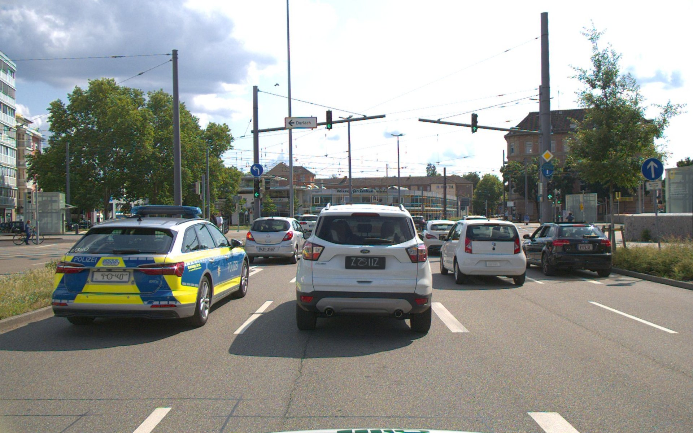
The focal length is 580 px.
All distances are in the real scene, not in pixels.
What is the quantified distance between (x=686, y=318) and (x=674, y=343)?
2.05 meters

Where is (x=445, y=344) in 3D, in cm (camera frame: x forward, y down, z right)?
(705, 152, 113)

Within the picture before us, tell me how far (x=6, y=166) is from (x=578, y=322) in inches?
3417

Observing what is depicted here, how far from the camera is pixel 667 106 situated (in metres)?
18.5

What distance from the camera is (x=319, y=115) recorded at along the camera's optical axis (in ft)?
88.6

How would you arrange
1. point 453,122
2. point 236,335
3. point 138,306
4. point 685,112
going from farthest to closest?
point 453,122 > point 685,112 > point 236,335 > point 138,306

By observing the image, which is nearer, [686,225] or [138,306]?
[138,306]

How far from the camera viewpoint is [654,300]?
1101 cm

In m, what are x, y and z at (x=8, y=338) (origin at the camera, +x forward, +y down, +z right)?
(7.13, 1.47, -4.20)

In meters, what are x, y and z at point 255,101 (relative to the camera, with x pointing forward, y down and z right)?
(27.04, -4.91, -4.51)

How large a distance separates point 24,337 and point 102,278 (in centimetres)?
123

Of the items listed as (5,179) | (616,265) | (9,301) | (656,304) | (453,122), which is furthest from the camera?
(5,179)

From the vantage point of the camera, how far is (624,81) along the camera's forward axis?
19.5 metres

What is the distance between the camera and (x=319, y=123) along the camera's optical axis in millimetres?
27250

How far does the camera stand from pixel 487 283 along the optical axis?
44.6 feet

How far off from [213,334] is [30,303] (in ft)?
10.7

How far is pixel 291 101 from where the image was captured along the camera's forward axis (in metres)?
34.5

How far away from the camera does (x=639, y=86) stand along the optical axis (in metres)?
18.7

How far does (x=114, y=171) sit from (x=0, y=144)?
14639 mm

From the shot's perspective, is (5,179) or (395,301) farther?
(5,179)

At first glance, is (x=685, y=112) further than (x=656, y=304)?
Yes

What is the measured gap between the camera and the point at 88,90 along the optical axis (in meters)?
77.7

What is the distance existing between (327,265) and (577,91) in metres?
15.7
